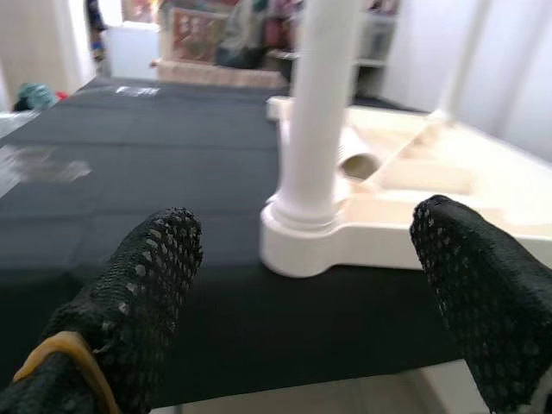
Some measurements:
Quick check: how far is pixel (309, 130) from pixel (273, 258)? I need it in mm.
about 79 millimetres
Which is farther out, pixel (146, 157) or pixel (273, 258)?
pixel (146, 157)
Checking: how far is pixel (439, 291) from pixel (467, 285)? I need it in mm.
about 13 millimetres
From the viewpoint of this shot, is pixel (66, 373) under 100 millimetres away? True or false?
true
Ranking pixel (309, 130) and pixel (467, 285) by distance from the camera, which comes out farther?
pixel (309, 130)
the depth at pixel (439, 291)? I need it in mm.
about 85 millimetres
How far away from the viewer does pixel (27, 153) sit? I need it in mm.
about 400 millimetres
